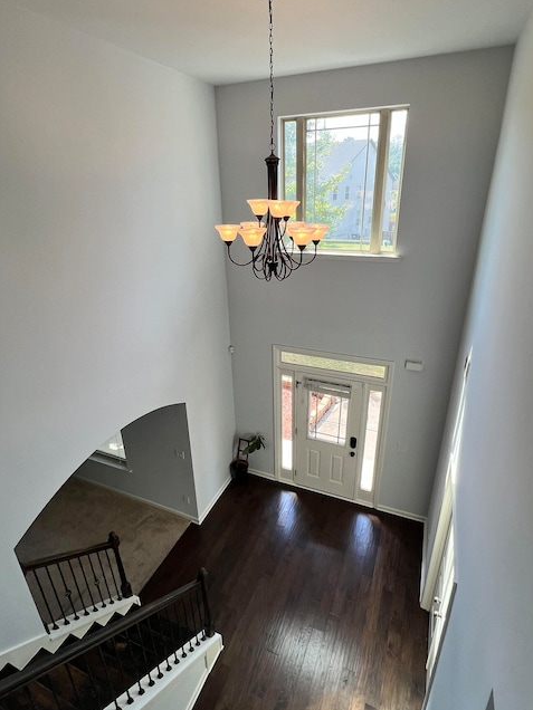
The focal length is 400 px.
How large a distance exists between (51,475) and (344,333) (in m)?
3.26

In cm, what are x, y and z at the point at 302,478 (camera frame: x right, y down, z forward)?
(51, 176, 575)

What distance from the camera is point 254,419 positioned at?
226 inches

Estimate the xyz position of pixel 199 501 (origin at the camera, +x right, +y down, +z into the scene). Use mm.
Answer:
(-868, 1893, 5192)

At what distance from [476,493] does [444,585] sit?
1.66m

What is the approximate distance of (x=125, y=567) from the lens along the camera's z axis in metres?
4.79

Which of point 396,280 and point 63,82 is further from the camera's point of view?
point 396,280

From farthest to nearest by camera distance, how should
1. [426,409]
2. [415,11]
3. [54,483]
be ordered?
[426,409]
[54,483]
[415,11]

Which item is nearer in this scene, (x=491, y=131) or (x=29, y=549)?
(x=491, y=131)

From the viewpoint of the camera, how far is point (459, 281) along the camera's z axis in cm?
398

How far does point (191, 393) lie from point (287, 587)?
94.1 inches

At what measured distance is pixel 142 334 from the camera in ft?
12.2

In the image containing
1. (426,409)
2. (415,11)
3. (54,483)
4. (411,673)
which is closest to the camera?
(415,11)

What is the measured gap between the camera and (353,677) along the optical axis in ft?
11.9

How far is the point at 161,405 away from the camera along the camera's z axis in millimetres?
4149

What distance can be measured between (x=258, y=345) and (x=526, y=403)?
13.0 ft

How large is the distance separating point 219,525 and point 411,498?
8.21 ft

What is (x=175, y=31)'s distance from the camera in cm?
277

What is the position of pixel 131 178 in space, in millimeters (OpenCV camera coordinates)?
(-1146, -1507, 3329)

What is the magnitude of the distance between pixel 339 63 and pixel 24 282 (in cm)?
329

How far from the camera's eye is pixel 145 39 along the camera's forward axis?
2.89 m

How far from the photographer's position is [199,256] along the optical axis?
4431mm

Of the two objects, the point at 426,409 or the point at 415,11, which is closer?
the point at 415,11
